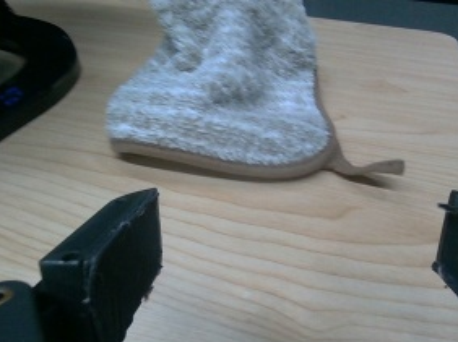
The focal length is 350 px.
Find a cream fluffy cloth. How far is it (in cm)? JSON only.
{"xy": [215, 109], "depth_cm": 19.4}
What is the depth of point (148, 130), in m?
0.192
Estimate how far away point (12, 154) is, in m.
0.213
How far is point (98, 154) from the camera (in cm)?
21.5
